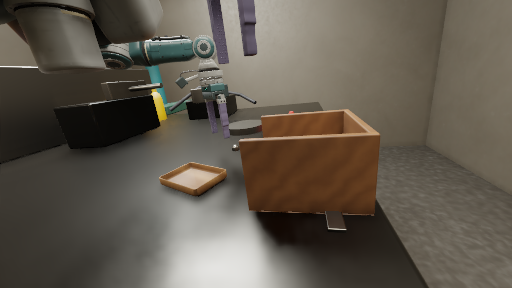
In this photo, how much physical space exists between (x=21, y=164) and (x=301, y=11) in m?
2.74

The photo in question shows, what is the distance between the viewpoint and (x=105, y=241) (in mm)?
322

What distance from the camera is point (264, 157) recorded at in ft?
1.03

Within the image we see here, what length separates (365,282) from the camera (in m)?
0.21

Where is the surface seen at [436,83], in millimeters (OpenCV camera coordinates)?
(2096, -703, 2334)

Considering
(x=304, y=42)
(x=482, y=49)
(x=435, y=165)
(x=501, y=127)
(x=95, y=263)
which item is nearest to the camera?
(x=95, y=263)

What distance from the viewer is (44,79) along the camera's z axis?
101.4cm

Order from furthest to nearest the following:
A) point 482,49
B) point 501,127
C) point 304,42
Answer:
point 304,42, point 482,49, point 501,127

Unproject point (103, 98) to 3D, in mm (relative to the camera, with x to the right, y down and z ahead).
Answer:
(-995, -297, 1311)

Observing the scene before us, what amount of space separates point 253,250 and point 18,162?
45.53 inches

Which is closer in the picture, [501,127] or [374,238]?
[374,238]

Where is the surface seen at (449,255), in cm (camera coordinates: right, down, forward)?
(109.0, 62.8, 113.2)

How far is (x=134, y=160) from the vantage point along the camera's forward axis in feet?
2.27

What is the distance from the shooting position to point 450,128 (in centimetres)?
214.3

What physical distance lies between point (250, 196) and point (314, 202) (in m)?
0.10

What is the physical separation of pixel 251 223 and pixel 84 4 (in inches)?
12.69

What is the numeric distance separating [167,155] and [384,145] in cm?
285.5

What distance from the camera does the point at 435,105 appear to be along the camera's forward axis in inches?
93.24

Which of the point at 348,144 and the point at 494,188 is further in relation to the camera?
the point at 494,188

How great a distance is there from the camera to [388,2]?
7.240 feet

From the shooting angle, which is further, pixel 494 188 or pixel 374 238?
pixel 494 188

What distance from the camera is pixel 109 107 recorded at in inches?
37.09

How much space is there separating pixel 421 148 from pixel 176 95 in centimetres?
344.3
